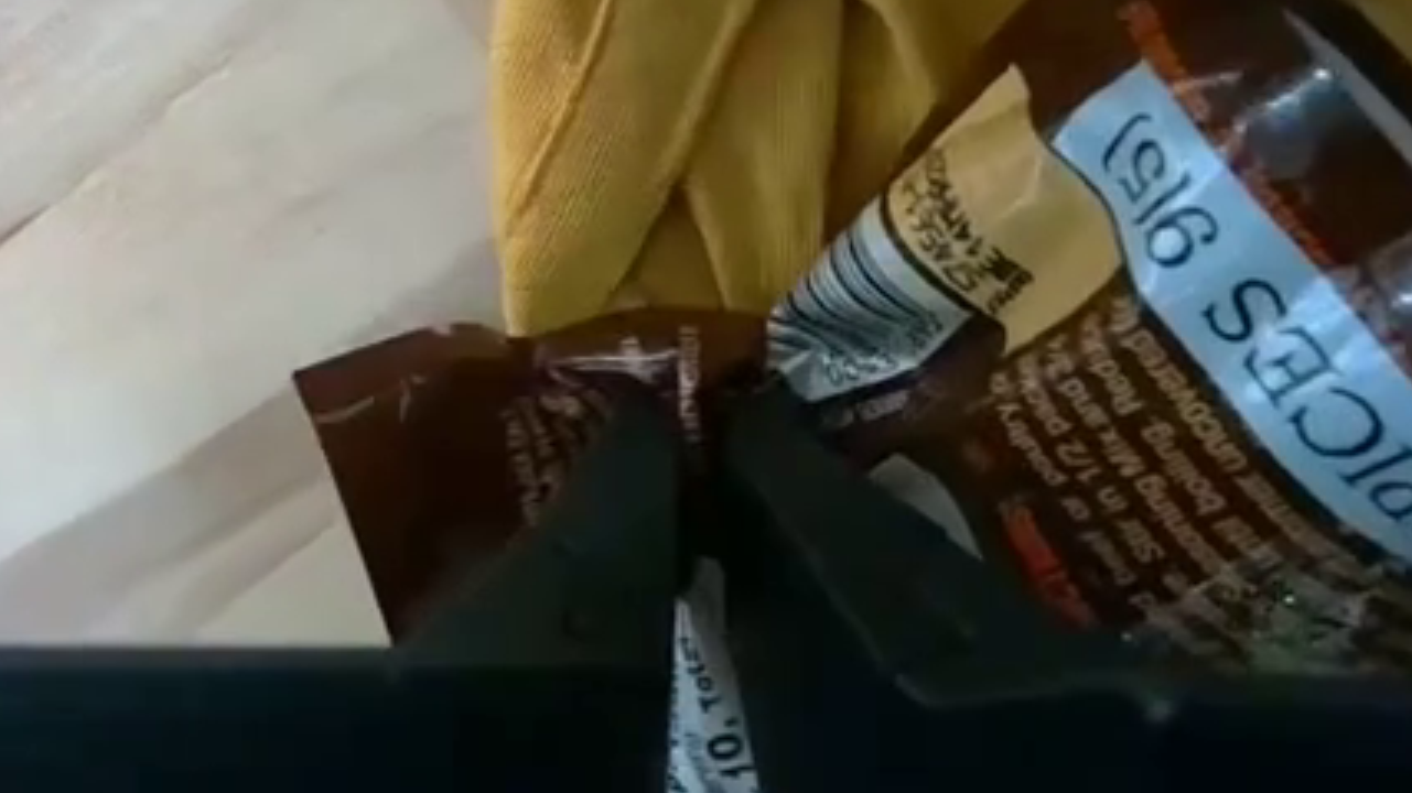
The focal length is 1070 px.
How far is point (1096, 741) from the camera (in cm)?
3.8
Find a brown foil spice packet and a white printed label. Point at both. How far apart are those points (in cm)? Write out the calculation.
Brown foil spice packet: pixel (1202, 305), depth ≈ 8.4 cm
White printed label: pixel (1364, 437), depth ≈ 8.2 cm
Difference in the image plane ≈ 1.5 cm
Depth difference = 8.4 − 8.2 = 0.2 cm
Total distance = √(difference in the image plane² + depth difference²) = √(1.5² + 0.2²) = 1.5 cm
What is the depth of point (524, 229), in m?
0.107
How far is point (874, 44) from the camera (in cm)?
10.7
